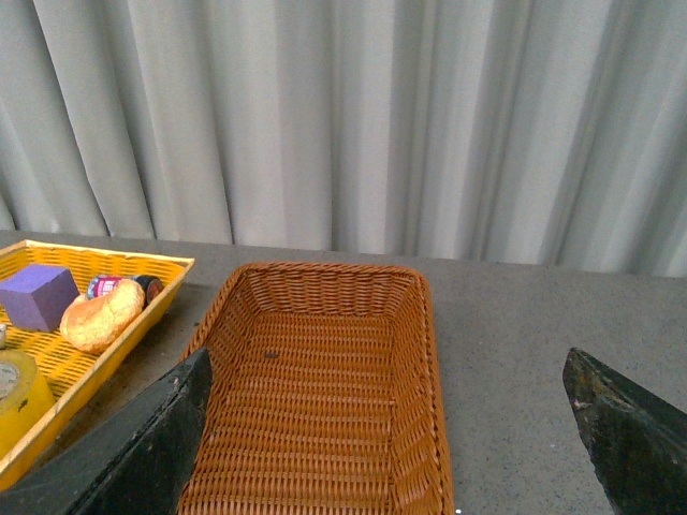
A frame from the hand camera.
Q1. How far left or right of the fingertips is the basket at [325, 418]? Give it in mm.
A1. left 26

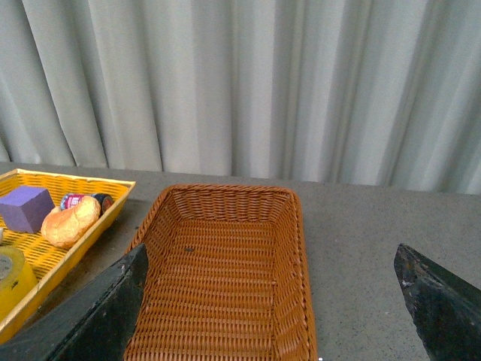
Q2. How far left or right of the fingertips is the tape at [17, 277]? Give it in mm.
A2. left 287

